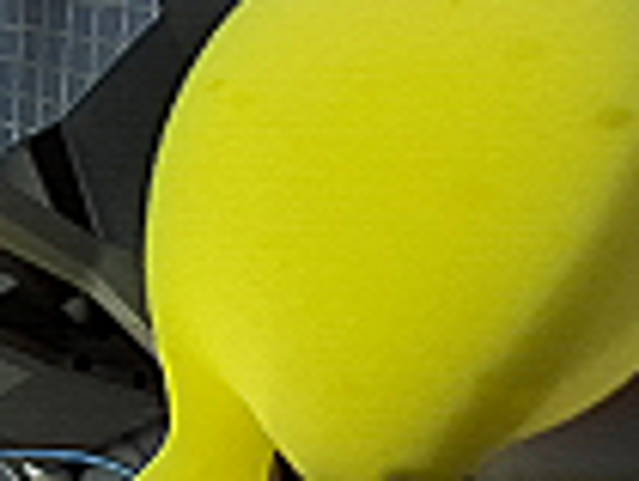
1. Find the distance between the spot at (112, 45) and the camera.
Approx. 71.9 cm.
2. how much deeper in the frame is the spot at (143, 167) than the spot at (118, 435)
Approx. 16.7 cm.
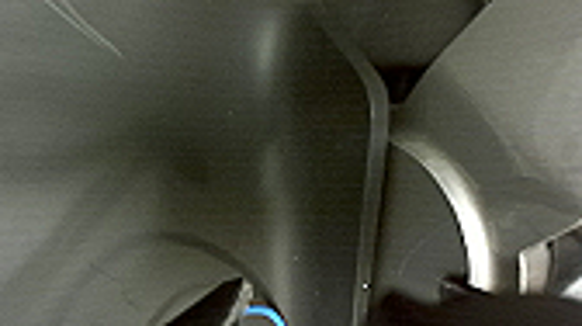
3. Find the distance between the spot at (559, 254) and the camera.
Approx. 11.3 cm.
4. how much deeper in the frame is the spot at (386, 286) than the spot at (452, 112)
Approx. 3.6 cm.
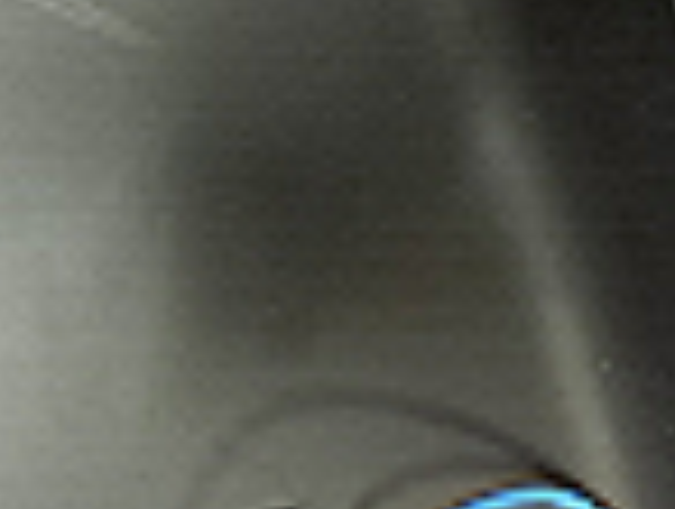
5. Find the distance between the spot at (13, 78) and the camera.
Approx. 16.3 cm.
